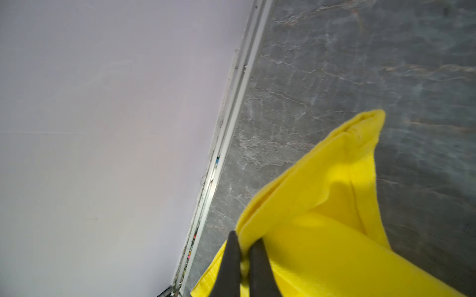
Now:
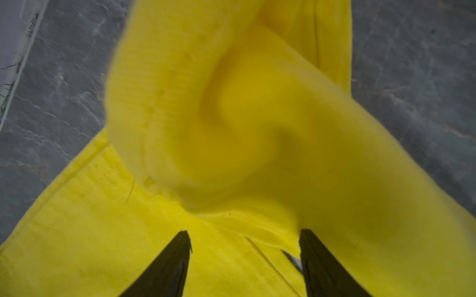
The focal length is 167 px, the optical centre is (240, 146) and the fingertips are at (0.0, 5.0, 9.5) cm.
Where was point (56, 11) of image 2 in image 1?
[228, 162]
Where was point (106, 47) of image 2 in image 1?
[247, 174]
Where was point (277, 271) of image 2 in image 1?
out of view
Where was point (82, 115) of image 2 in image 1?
[239, 205]
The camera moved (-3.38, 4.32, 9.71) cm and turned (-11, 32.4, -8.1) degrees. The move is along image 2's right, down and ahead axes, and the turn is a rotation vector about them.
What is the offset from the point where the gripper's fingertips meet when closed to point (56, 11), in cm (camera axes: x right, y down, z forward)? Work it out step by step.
Same point in image 1: (228, 162)
Lens distortion: small, but non-square pixels can throw off triangulation
Estimated depth: about 10.1 cm
Right of the camera: about -11.1 cm
Down from the camera: about -7.7 cm
From the fingertips = (right, down, depth) - fingertips = (-11.1, -7.7, 10.1) - (0.0, 5.0, 9.5) = (-11.1, -12.7, 0.6) cm
Between the fingers? no
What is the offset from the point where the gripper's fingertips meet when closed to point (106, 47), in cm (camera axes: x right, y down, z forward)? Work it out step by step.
Same point in image 1: (247, 174)
Lens distortion: small, but non-square pixels can throw off triangulation
Estimated depth: about 10.3 cm
Right of the camera: about -8.2 cm
Down from the camera: about -5.7 cm
From the fingertips = (right, down, depth) - fingertips = (-8.2, -5.7, 10.3) - (0.0, 5.0, 9.5) = (-8.2, -10.7, 0.8) cm
Between the fingers? no
